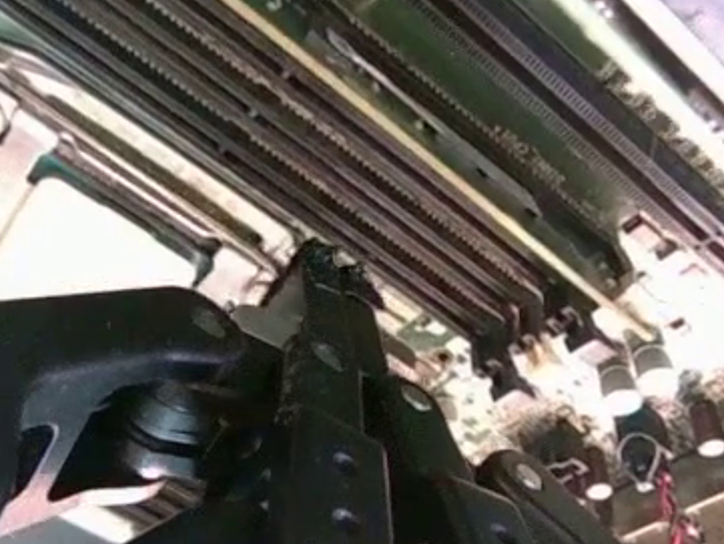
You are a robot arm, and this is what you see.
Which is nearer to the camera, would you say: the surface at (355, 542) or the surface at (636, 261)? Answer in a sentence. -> Between the surface at (355, 542) and the surface at (636, 261), the one more in the foreground is the surface at (355, 542).
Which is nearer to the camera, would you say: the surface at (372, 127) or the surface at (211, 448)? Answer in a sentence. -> Between the surface at (372, 127) and the surface at (211, 448), the one more in the foreground is the surface at (211, 448).
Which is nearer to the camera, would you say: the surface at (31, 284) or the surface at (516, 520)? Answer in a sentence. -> Between the surface at (31, 284) and the surface at (516, 520), the one more in the foreground is the surface at (516, 520).
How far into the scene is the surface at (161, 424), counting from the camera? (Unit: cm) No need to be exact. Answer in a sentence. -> Seen from the camera, the surface at (161, 424) lies at a depth of 11 centimeters.
